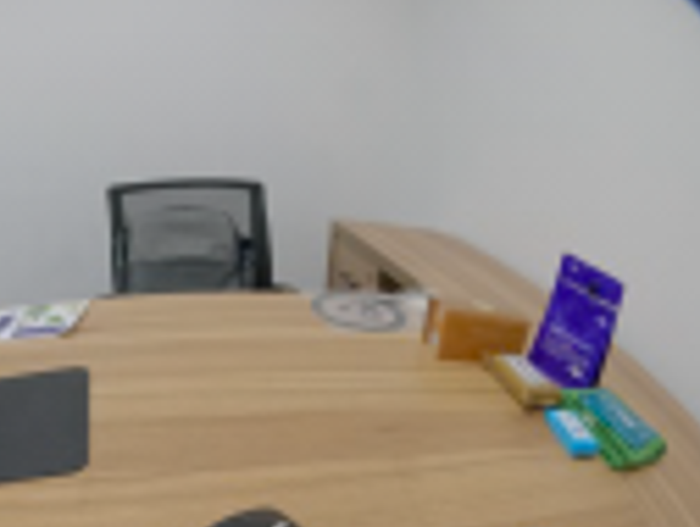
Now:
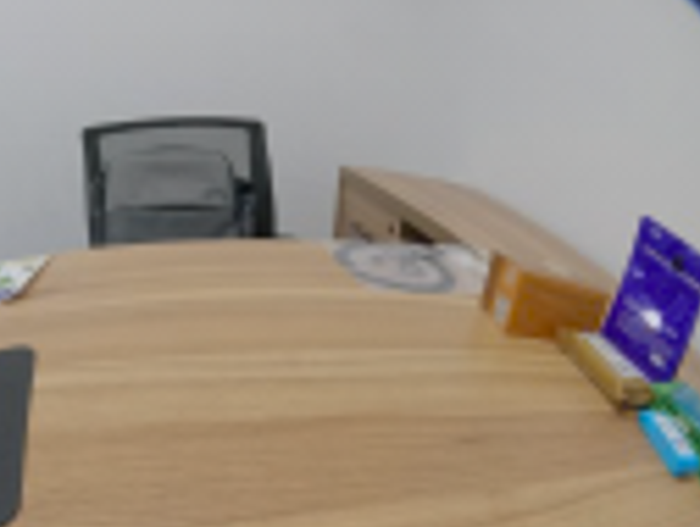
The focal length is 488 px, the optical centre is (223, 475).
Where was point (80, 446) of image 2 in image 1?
[126, 428]
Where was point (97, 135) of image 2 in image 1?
[120, 194]
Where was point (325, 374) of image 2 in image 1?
[289, 388]
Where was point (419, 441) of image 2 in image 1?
[348, 427]
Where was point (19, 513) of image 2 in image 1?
[88, 463]
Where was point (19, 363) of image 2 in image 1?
[78, 375]
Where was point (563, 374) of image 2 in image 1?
[481, 386]
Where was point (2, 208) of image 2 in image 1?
[30, 251]
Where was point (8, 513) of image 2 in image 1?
[81, 462]
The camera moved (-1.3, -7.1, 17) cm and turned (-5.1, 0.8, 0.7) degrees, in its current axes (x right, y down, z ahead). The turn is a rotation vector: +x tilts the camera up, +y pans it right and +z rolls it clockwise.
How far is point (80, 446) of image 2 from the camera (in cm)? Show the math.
In image 1: (126, 428)
Lens distortion: small
With the camera's turn undone = (126, 428) rotated by (5.1, -0.8, -0.7) degrees = (117, 385)
Disparity in y = 385 - 446 = -61 px
Pixels from centre = 385 - 475 = -90 px
Depth = (focal length * move down - pixels from centre * move ahead) / disparity = (488 * (-7.1) - (-90) * 17) / (-61) = (-3464.8 - (-1530)) / (-61) = -1934.8 / (-61) = 31.7 cm
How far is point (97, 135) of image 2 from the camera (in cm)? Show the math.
In image 1: (120, 194)
Lens distortion: too large to triangulate
Estimated depth ≈ 87.6 cm
